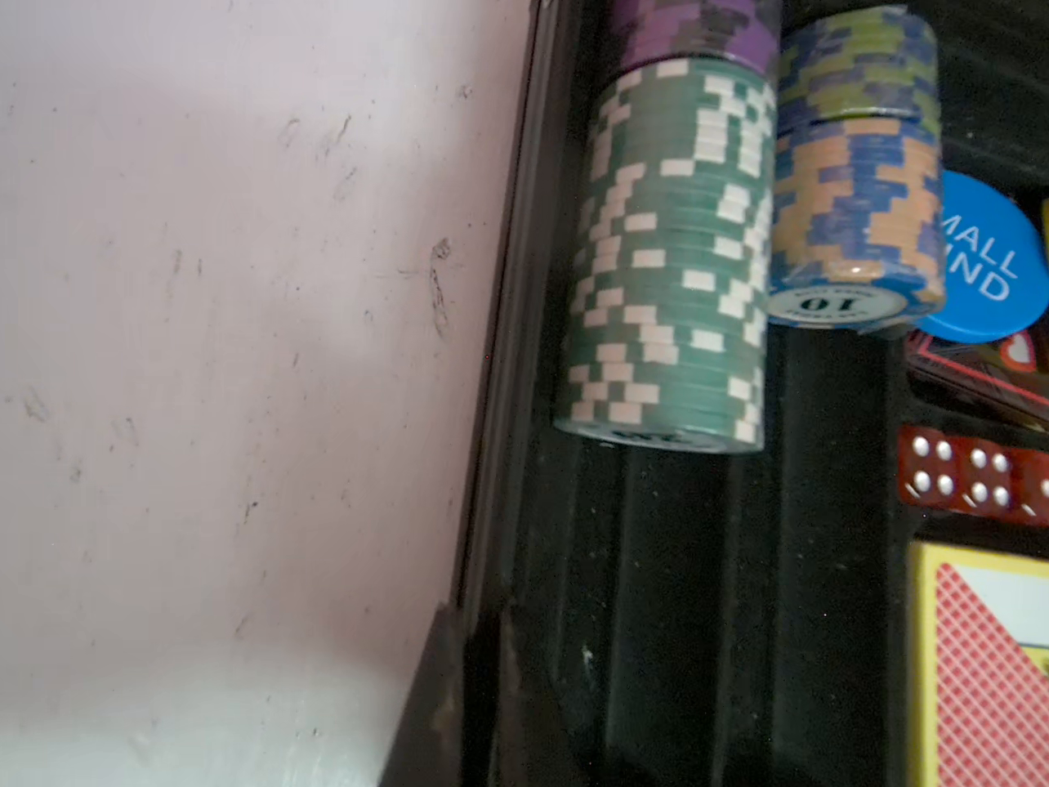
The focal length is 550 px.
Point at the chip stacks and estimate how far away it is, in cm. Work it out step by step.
Pixel: (662, 251)
Edges: (577, 249), (767, 257)
Size in pixels = sqrt((767 - 577)**2 + (257 - 249)**2) = 190 px
Real size ~ 3.5 cm
Distance from the camera = focal length * real size / size in pixels = 550 * 3.5 / 190 = 10.1 cm
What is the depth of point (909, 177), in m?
0.113
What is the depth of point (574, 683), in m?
0.120
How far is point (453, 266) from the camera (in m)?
0.136
